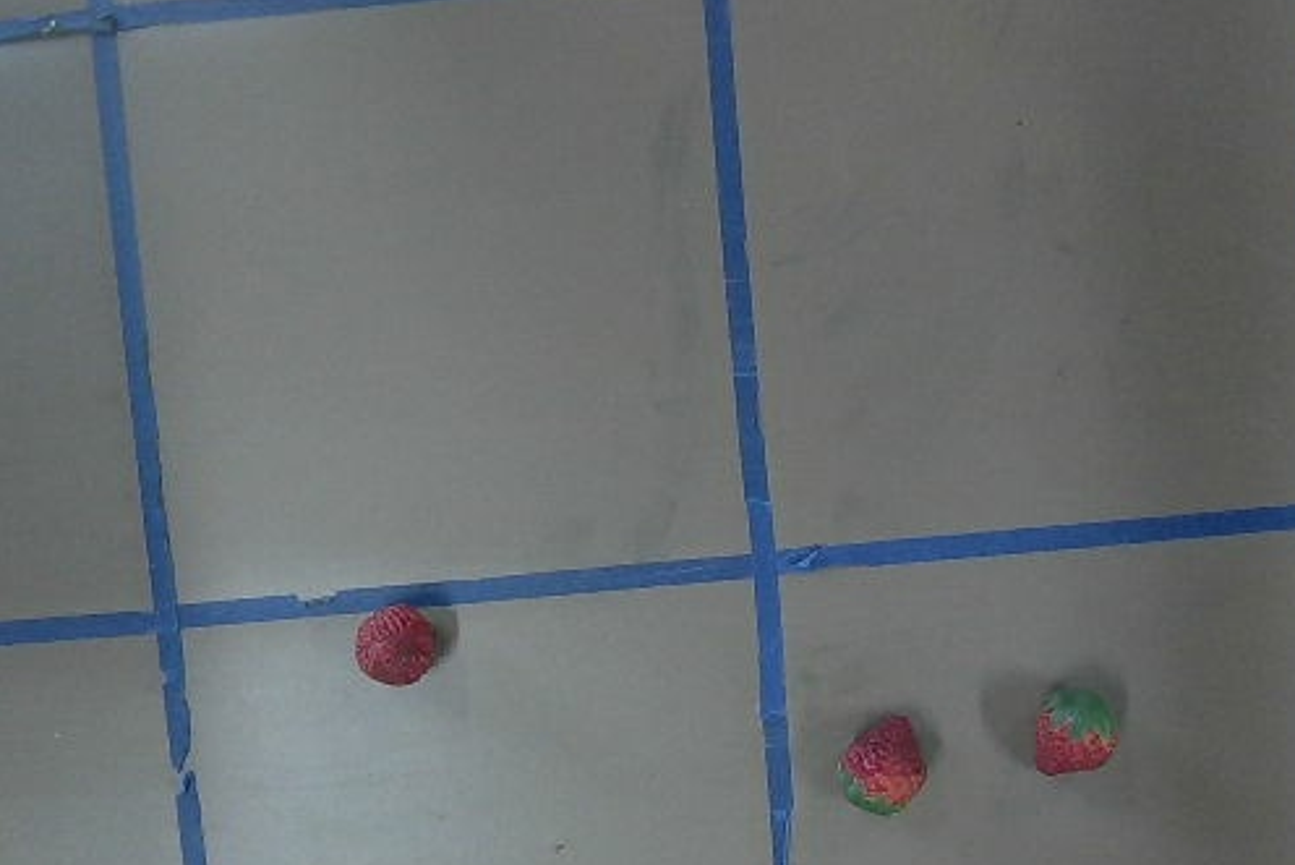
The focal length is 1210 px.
Edge to edge, how wide is the strawberry seen at (1074, 722)?
A: 4.3 cm B: 2.9 cm
B: 2.9 cm
From where this photo was taken, how far away is the strawberry seen at (1074, 722)?
A: 46.8 cm B: 28.9 cm C: 75.7 cm D: 17.9 cm
A: 46.8 cm
